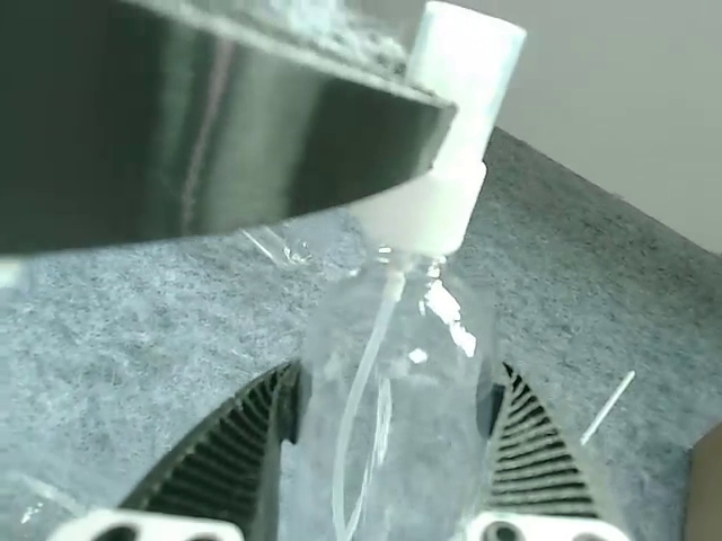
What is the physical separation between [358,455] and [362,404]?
1.1 centimetres

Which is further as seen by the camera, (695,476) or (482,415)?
(695,476)

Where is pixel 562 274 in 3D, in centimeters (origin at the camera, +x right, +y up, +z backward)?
(12.2, -0.2, -32.9)

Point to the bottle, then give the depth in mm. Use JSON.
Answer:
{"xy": [395, 372], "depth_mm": 98}

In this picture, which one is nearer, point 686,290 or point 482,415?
point 482,415

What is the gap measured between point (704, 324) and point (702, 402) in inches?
2.92

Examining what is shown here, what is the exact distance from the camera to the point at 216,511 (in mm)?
77

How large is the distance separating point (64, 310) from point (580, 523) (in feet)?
0.708

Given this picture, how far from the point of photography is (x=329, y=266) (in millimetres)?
278

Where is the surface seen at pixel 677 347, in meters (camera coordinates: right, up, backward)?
(0.182, -0.046, -0.305)

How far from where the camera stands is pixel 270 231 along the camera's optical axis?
0.284m

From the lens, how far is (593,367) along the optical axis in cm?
27.5

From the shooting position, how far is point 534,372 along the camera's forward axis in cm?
26.0

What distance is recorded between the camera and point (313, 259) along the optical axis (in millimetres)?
278

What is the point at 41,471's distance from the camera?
0.562ft

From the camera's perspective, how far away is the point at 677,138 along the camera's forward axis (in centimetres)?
38.2

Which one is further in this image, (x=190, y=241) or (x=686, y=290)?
(x=686, y=290)
